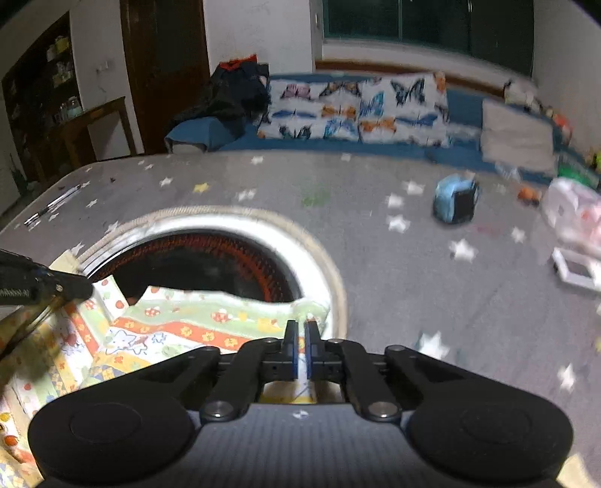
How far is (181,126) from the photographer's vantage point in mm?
1233

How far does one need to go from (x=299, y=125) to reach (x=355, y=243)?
4.801 ft

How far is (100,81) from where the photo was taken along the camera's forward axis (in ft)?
5.84

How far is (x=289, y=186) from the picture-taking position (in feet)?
1.12

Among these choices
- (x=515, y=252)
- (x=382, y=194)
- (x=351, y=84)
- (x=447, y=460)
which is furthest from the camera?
(x=351, y=84)

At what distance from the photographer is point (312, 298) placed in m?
0.21

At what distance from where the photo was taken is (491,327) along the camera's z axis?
0.561ft

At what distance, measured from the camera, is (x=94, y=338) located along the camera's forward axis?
6.64 inches

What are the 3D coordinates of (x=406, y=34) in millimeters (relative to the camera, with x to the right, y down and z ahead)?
(943, -1991, 1744)

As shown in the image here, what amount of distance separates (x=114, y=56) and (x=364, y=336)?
2.97m

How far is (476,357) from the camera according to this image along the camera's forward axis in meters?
0.15

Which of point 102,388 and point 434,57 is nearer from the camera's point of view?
point 102,388

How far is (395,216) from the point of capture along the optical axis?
283 mm

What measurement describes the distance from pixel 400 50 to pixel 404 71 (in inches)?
12.11

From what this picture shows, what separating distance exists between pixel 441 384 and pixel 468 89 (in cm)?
231.0

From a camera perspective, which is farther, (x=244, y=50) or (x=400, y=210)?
(x=244, y=50)

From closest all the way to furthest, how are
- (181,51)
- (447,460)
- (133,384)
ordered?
1. (447,460)
2. (133,384)
3. (181,51)

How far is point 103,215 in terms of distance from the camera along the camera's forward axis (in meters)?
0.33

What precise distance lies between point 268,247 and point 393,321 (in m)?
0.13

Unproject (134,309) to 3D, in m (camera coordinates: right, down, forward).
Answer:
(-0.134, 0.041, 0.196)

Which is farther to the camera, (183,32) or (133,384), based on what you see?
(183,32)

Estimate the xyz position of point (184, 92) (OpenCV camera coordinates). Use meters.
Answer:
(-0.958, -1.382, 1.869)

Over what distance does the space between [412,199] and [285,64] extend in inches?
72.97
